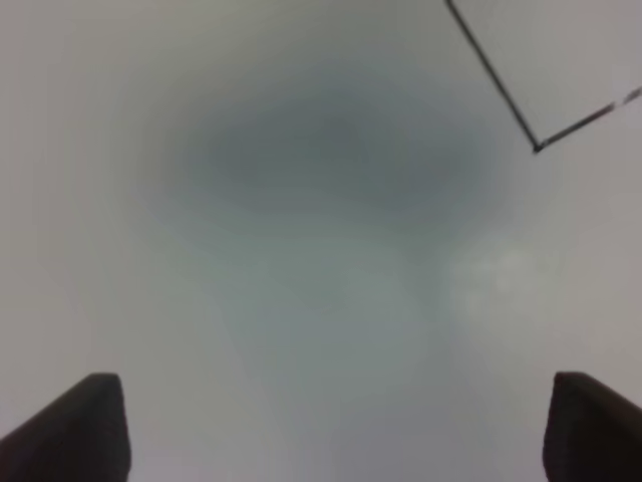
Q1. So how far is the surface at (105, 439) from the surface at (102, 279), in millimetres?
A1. Straight line: 209 millimetres.

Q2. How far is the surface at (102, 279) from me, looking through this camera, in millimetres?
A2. It's roughly 310 millimetres from the lens.

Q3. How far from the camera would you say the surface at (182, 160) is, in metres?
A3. I'd say 0.293 metres.

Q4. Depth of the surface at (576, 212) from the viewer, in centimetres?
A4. Estimated at 27.2 centimetres.

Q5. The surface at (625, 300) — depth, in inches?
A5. Roughly 10.9 inches.

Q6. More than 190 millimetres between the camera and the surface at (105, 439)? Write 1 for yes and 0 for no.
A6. 0

